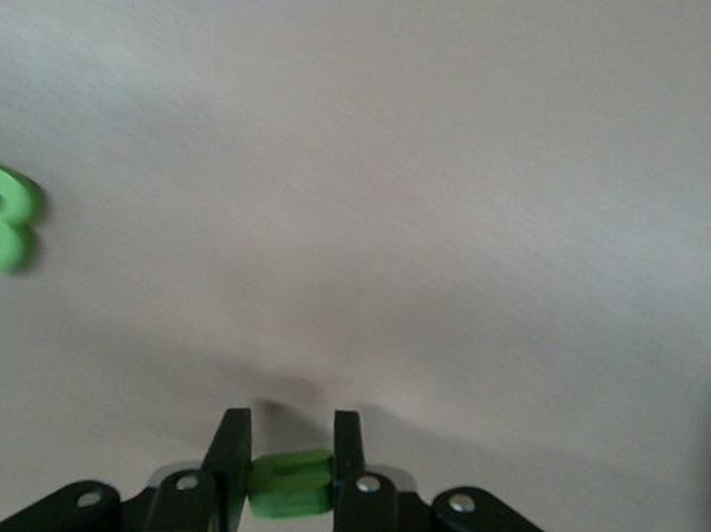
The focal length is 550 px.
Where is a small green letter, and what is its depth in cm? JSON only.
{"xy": [289, 483], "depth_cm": 14.1}
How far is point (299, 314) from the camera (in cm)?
16.9
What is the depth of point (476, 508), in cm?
10.7
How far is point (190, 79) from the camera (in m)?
0.163
